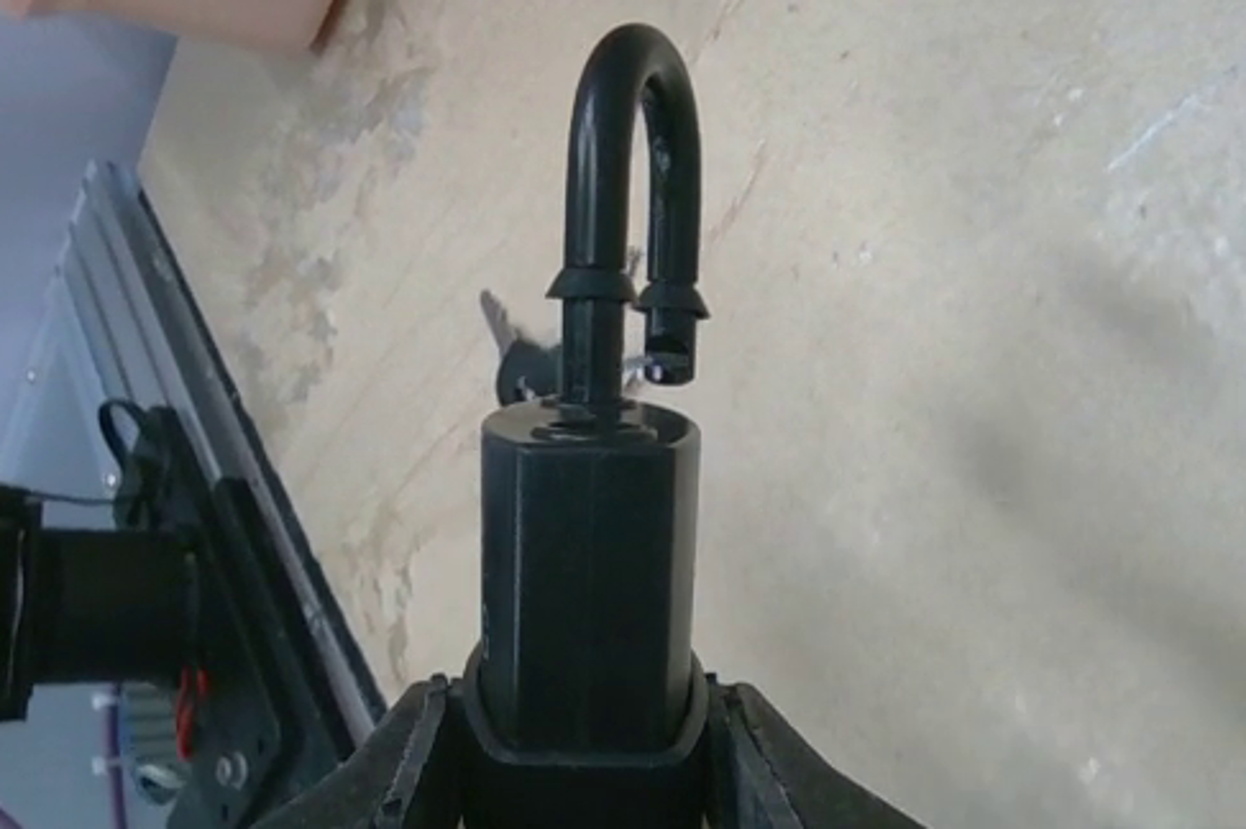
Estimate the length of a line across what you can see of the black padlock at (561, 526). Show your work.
Actual size ≈ 2.1 cm
Edges: (485, 525), (695, 530)
Size in pixels = √((695 − 485)² + (530 − 525)²) = 210 px
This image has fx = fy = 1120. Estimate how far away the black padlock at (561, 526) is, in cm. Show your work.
Distance from the camera = focal length × actual size ÷ size in pixels = 1120 × 2.1 ÷ 210 = 11.2 cm
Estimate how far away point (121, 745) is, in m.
0.516
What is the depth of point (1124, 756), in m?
0.195
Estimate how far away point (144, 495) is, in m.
0.497
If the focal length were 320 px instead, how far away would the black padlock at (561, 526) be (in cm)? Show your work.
Distance from the camera = focal length × actual size ÷ size in pixels = 320 × 2.1 ÷ 210 = 3.2 cm
